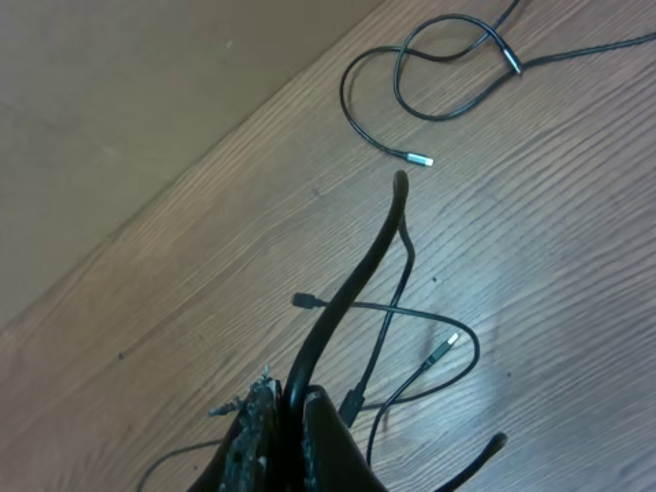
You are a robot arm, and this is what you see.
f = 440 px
How far would I have to move to get from the spot at pixel [421, 130] to the spot at pixel [412, 298] in a straight line (centimeters)? No need to be exact. Just the number. -> 19
I'd like to know the distance between the spot at pixel [212, 49] and the spot at pixel [86, 443]. (in centimeters) No need to be exact. Just the number. -> 55
Tell me the distance between the spot at pixel [131, 84] and the spot at pixel [194, 22]. (in centimeters) No need to be exact. Just the number. -> 9
What is the distance between the camera and the spot at pixel [607, 179] (centimeters)? No need to be exact. Just the number. -> 44
Please report the distance between the lens and the spot at pixel [421, 130]. (in centimeters) No need to be exact. Just the number. -> 51
